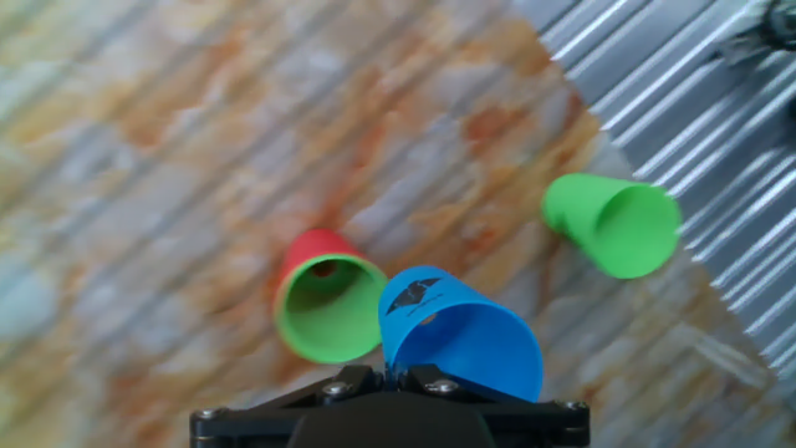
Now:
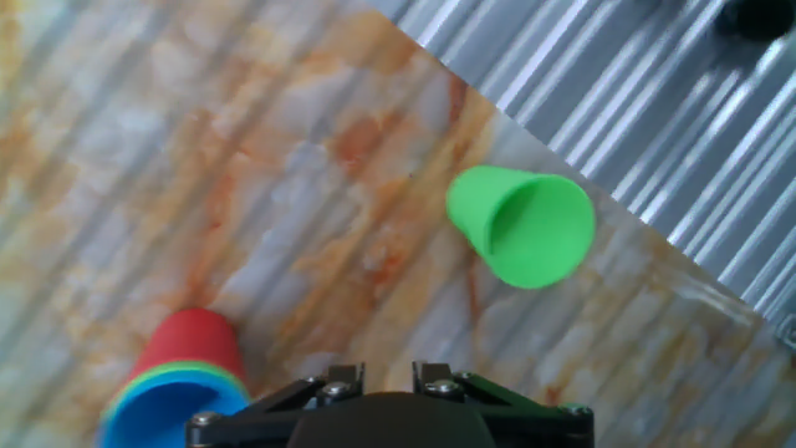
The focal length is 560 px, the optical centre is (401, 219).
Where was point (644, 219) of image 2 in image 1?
[698, 257]
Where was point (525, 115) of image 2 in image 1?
[623, 140]
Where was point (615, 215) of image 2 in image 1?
[675, 247]
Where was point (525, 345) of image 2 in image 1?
[575, 342]
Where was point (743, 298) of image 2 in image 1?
[764, 353]
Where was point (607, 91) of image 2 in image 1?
[691, 138]
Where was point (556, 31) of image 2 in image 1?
[662, 78]
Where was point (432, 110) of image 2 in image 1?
[551, 115]
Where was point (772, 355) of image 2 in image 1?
[778, 413]
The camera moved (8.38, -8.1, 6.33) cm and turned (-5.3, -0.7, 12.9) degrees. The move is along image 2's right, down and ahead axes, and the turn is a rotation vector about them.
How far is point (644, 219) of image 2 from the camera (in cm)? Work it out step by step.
Match in image 1: (698, 257)
Lens distortion: small
Without the rotation = (698, 257) rotated by (5.3, 0.7, -12.9) degrees = (703, 137)
Parallax in y = 137 − 219 = -82 px
Pixels from centre = 137 − 219 = -82 px
Depth = (focal length × move down − pixels from centre × move ahead) / parallax = (560 × (-8.1) − (-82) × 6.33) / (-82) = (-4536 − (-519.06)) / (-82) = -4016.94 / (-82) = 49.0 cm
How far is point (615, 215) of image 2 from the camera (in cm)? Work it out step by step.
Match in image 1: (675, 247)
Lens distortion: small
Without the rotation = (675, 247) rotated by (5.3, 0.7, -12.9) degrees = (678, 132)
Parallax in y = 132 − 215 = -83 px
Pixels from centre = 132 − 219 = -87 px
Depth = (focal length × move down − pixels from centre × move ahead) / parallax = (560 × (-8.1) − (-87) × 6.33) / (-83) = (-4536 − (-550.71)) / (-83) = -3985.29 / (-83) = 48.0 cm
